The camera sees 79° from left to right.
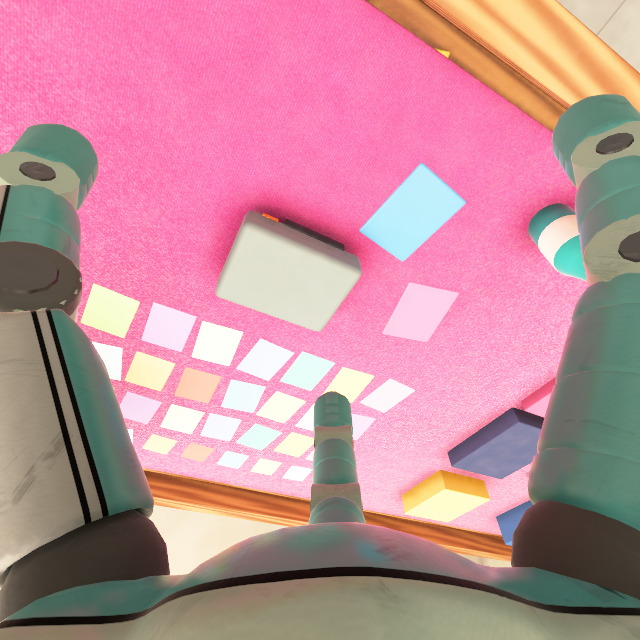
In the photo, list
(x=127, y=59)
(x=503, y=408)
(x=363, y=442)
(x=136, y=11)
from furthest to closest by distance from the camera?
1. (x=363, y=442)
2. (x=503, y=408)
3. (x=127, y=59)
4. (x=136, y=11)

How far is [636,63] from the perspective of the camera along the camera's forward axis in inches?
41.60

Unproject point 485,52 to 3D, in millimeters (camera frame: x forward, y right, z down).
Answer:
(405, 174, -282)

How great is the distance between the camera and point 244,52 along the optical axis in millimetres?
394

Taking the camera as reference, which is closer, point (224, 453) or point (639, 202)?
point (639, 202)

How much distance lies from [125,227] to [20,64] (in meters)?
0.193

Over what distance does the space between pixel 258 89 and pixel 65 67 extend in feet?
0.652

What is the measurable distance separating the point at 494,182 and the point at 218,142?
0.349m

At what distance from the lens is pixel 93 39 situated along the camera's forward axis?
0.384m

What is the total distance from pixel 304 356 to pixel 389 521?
83.8 cm

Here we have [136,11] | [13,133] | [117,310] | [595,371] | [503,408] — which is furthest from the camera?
[503,408]

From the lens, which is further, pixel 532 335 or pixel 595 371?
pixel 532 335

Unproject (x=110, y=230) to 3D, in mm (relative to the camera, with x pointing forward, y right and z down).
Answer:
(527, -287, -123)

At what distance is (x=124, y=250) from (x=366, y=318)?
0.385 m

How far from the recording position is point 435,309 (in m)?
0.639

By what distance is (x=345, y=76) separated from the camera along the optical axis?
1.348 ft

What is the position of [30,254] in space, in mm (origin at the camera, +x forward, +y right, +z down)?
(69, -52, -12)

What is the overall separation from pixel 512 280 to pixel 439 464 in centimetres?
60.5

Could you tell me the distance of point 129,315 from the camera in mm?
631

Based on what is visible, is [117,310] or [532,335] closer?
[117,310]

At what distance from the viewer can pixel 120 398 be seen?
78.4cm

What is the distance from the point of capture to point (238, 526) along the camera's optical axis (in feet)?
7.907

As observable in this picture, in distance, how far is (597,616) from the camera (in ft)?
0.117
